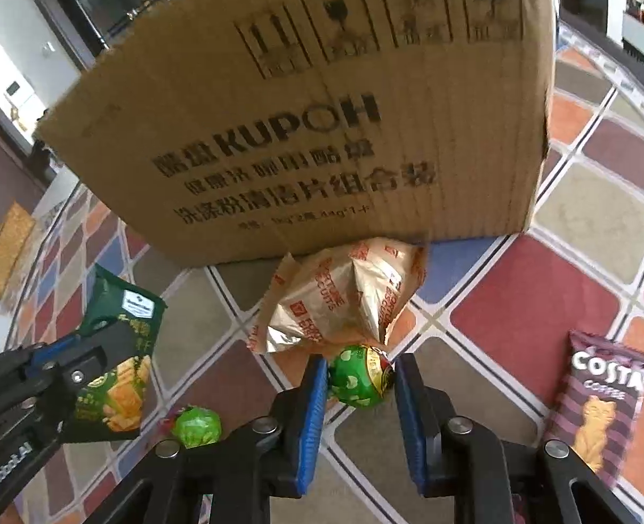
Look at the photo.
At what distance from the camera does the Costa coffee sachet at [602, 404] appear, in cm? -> About 8.5 cm from the camera.
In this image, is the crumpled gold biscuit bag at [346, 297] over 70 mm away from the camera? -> Yes
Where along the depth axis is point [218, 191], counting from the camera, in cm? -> Maybe 14.7 cm.
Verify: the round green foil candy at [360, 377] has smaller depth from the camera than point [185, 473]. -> No
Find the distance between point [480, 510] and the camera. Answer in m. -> It's 0.042 m away.
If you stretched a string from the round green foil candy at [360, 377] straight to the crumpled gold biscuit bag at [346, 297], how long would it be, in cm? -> It comes to 3.4 cm.
